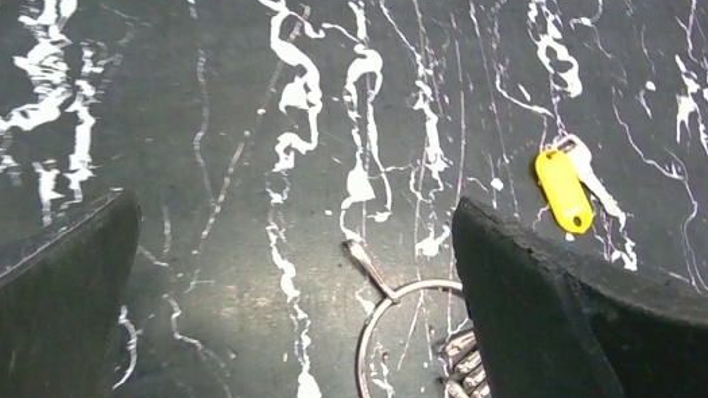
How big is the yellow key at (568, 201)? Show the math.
Physical span ≈ 5.0 cm
Edge pixels: (545, 150), (582, 232)
Span in the image = √((582 − 545)² + (232 − 150)²) = 90 px
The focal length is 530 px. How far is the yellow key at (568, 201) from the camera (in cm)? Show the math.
Depth = focal length × physical span / span in the image = 530 × 5.0 / 90 = 29.4 cm
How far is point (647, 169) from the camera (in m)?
0.314
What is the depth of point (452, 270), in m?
0.275
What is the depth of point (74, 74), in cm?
28.3
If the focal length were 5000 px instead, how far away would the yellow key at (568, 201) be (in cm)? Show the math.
Depth = focal length × physical span / span in the image = 5000 × 5.0 / 90 = 277.8 cm
